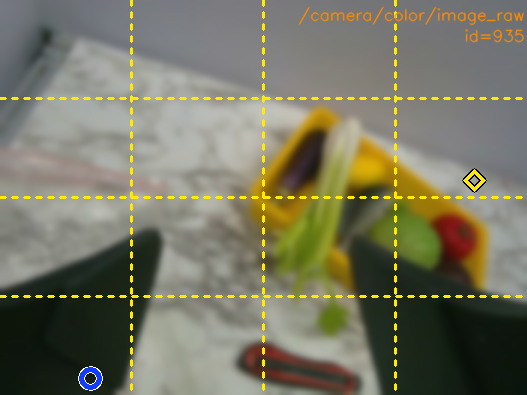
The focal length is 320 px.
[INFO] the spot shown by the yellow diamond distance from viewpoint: 739 mm.
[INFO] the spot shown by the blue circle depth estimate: 92 mm.
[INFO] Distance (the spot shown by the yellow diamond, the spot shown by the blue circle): 845 mm.
